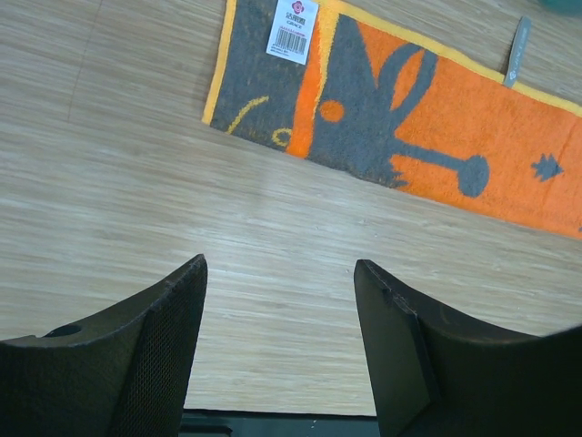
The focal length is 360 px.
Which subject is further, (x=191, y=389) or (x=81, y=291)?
(x=191, y=389)

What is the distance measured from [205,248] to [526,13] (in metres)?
0.35

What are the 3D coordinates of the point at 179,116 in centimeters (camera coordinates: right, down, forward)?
(-8.5, -7.9, 26.9)

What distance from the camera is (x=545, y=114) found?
0.34 meters

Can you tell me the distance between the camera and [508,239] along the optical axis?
37.3 centimetres

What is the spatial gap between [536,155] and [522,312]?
0.18 meters

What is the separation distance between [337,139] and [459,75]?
127 millimetres

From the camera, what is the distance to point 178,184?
0.921 ft

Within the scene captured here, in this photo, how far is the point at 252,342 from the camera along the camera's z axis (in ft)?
1.08

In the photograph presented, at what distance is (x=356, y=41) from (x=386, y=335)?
255mm

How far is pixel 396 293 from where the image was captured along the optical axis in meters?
0.10

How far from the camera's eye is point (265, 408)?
0.35m

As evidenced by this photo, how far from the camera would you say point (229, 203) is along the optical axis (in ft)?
0.96

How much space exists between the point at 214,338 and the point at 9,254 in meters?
0.17

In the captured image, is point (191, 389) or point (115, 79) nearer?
point (115, 79)

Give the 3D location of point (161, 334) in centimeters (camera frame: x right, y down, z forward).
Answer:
(-3.4, 3.0, 9.2)

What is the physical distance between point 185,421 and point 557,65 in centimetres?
48.9

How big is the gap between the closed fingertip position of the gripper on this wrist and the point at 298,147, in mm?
159

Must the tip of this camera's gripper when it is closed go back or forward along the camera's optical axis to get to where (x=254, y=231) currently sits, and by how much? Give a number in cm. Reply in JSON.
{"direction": "forward", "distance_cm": 15.5}

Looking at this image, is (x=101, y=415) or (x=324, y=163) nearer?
(x=101, y=415)

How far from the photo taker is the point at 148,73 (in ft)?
0.84

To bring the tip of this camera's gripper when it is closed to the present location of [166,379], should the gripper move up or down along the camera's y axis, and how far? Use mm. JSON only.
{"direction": "down", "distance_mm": 25}

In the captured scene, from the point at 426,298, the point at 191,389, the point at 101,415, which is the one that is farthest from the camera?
the point at 191,389

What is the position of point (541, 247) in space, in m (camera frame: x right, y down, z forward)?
(0.273, 0.029, 0.387)

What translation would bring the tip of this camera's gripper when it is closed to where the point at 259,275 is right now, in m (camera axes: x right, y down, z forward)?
(-0.025, 0.030, 0.166)

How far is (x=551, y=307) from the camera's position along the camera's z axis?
0.41 m

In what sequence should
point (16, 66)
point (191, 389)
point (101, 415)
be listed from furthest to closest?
1. point (191, 389)
2. point (16, 66)
3. point (101, 415)
